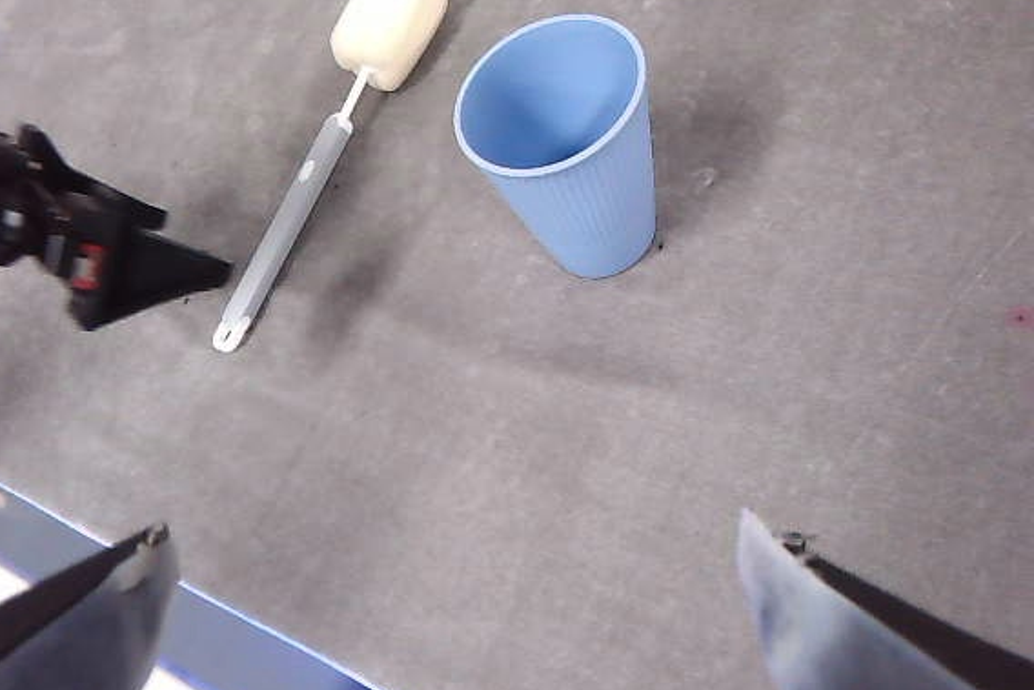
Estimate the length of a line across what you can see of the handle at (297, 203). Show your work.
Actual span ~ 16.6 cm
Opposite edges: (220, 351), (343, 117)
Span in the image = sqrt((343 - 220)**2 + (351 - 117)**2) = 264 px
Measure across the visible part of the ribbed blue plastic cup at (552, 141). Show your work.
Actual span ~ 11.4 cm
Opposite edges: (544, 20), (562, 265)
Span in the image = sqrt((562 - 544)**2 + (265 - 20)**2) = 246 px
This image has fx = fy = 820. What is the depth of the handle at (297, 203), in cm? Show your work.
Depth = focal length * actual span / span in the image = 820 * 16.6 / 264 = 51.6 cm
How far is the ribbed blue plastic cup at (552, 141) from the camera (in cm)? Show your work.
Depth = focal length * actual span / span in the image = 820 * 11.4 / 246 = 38.0 cm
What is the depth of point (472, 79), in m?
0.361
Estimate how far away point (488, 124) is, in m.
0.370
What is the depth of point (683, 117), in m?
0.445
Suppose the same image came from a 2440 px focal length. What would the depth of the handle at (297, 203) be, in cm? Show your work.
Depth = focal length * actual span / span in the image = 2440 * 16.6 / 264 = 153.4 cm
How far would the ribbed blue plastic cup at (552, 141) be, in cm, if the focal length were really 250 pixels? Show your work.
Depth = focal length * actual span / span in the image = 250 * 11.4 / 246 = 11.6 cm
